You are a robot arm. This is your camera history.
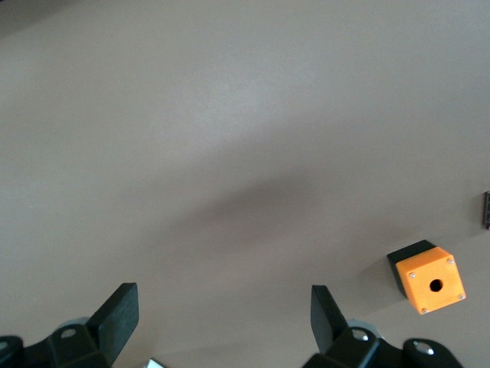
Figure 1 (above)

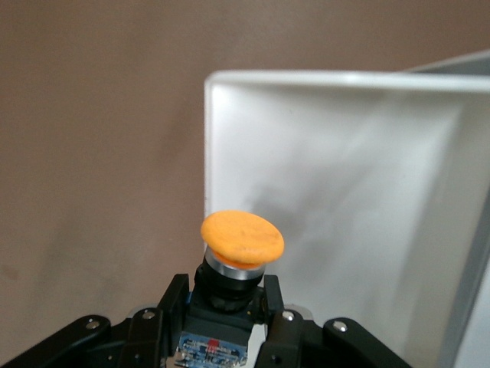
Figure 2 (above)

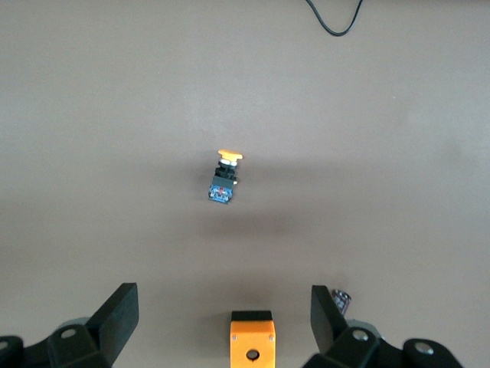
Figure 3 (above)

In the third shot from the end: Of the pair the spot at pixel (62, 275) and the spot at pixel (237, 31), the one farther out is the spot at pixel (62, 275).
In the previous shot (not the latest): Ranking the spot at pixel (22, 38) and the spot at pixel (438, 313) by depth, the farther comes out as the spot at pixel (22, 38).
